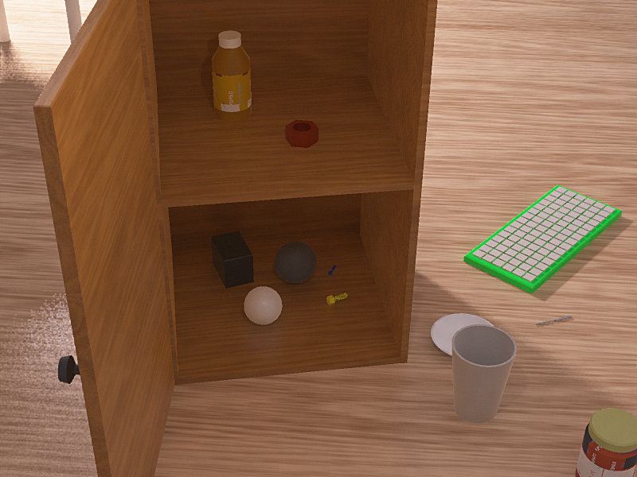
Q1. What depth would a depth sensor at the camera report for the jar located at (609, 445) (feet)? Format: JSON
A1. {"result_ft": 4}

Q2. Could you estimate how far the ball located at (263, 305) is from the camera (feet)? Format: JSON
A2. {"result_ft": 5}

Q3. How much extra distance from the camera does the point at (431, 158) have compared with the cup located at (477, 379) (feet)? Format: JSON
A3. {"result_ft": 2}

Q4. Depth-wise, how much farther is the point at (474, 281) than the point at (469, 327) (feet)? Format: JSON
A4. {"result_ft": 1}

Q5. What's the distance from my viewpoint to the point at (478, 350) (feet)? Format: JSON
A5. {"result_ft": 4}

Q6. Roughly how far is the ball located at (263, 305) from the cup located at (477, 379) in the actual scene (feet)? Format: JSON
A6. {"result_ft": 1}

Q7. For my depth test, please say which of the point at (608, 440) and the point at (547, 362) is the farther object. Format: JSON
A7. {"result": "point at (547, 362)"}

